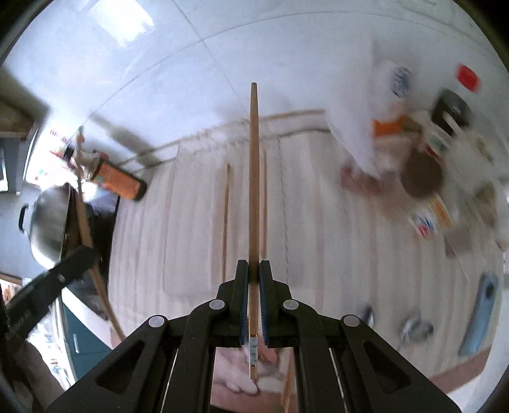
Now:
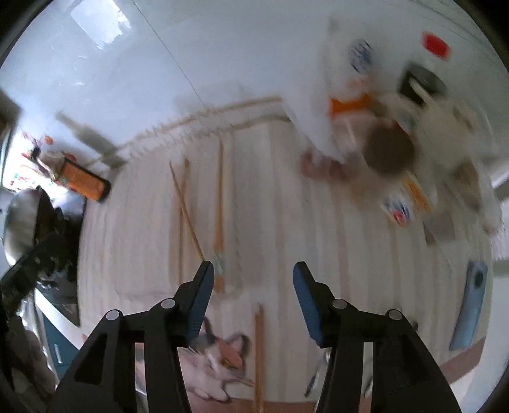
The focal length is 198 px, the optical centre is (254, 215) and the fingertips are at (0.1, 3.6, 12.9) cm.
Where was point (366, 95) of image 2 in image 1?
[402, 117]
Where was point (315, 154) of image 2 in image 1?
[354, 169]
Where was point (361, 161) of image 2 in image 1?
[395, 180]
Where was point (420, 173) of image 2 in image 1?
[445, 193]
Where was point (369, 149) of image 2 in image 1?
[403, 171]
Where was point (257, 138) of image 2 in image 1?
[298, 147]
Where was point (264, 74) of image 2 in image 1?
[308, 88]
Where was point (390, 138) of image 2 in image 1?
[423, 165]
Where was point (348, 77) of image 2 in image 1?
[388, 100]
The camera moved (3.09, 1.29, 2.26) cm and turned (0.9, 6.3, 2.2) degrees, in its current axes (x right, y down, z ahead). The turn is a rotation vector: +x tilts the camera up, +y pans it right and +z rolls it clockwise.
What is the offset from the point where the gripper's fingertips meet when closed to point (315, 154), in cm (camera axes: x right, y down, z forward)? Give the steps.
In image 1: (354, 169)
Lens distortion: too large to triangulate
Estimated depth ≈ 24.7 cm
Right of the camera ≈ 8.1 cm
Down from the camera ≈ -8.2 cm
Offset = (right, down, depth) - fingertips = (8.1, -8.2, 24.7) - (0.1, 3.6, 12.9) = (8.0, -11.8, 11.8) cm
Would the fingertips close on that exact spot? no
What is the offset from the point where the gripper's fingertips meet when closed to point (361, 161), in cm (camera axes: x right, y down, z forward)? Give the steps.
In image 1: (395, 180)
Lens distortion: too large to triangulate
Estimated depth ≈ 19.6 cm
Right of the camera ≈ 12.2 cm
Down from the camera ≈ -6.2 cm
Offset = (right, down, depth) - fingertips = (12.2, -6.2, 19.6) - (0.1, 3.6, 12.9) = (12.1, -9.8, 6.7) cm
Would the fingertips close on that exact spot? no
